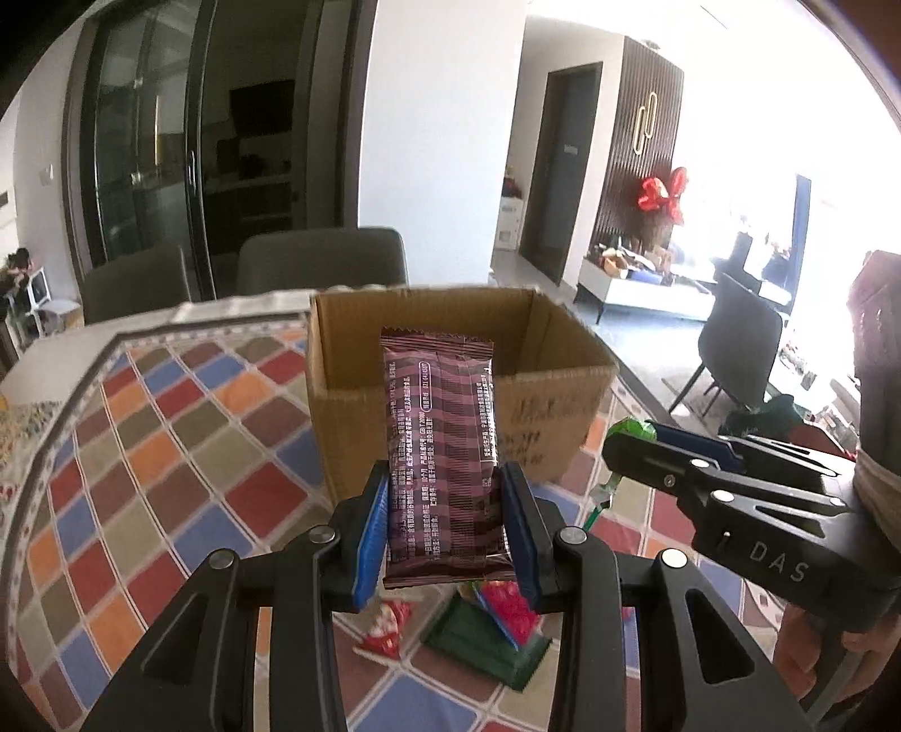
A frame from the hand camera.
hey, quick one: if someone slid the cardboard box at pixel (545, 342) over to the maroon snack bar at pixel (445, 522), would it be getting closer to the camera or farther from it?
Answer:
Closer.
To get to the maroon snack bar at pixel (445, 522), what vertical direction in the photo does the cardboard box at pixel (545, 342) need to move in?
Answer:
Down.
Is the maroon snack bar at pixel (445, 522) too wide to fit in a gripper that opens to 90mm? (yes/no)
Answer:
No.
